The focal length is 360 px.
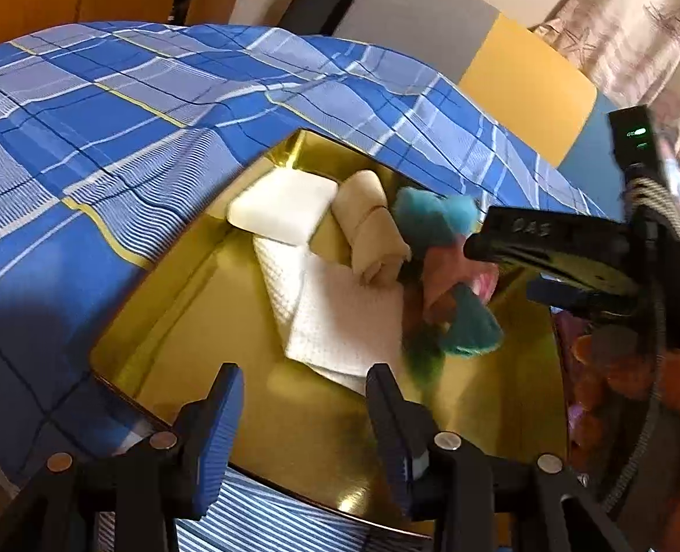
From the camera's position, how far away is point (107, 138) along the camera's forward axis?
0.864ft

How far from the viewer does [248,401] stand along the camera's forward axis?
7.08 inches

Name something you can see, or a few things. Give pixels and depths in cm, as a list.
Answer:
- bear (452,278): 23.7 cm
- white sponge (283,208): 25.0 cm
- white folded cloth (342,313): 22.4 cm
- beige cloth roll (371,231): 25.1 cm
- blue plaid cloth (39,173): 20.4 cm
- tray (173,313): 18.9 cm

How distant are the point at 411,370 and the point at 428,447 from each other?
16.5cm

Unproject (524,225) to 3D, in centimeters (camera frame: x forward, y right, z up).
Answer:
(15.2, 8.7, 2.4)

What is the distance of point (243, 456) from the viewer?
0.160 meters

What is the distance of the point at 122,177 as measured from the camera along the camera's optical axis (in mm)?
242

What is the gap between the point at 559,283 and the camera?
22.7 cm

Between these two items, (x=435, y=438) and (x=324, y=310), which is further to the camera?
(x=324, y=310)

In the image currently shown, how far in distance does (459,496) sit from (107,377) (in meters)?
0.150

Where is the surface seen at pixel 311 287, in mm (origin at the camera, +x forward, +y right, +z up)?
(228, -18, -7)

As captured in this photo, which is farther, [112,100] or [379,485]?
[112,100]

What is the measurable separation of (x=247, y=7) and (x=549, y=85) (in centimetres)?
112.5

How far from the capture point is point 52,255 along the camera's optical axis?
0.171m

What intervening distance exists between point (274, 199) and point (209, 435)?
0.658ft

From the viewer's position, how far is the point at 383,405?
9.5 cm

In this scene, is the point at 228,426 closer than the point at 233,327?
Yes

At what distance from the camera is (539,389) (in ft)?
0.800
